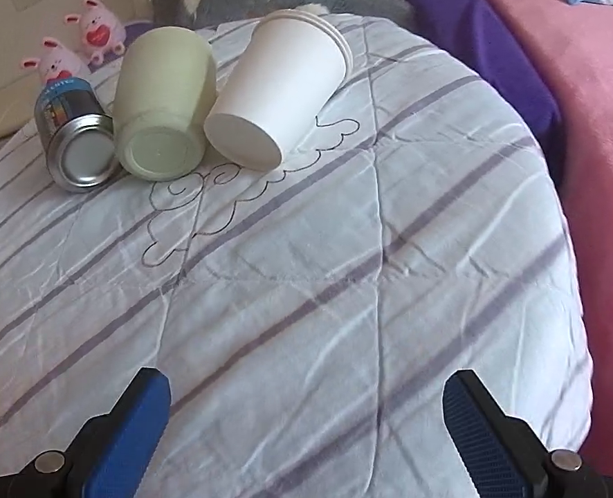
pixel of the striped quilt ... [313, 310]
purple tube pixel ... No purple tube in view.
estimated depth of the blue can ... 26.3 cm.
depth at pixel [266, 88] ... 23.1 cm.
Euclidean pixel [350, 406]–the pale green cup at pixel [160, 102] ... 20.5 cm.
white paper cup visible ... Yes.
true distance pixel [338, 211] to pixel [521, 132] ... 13.6 cm.
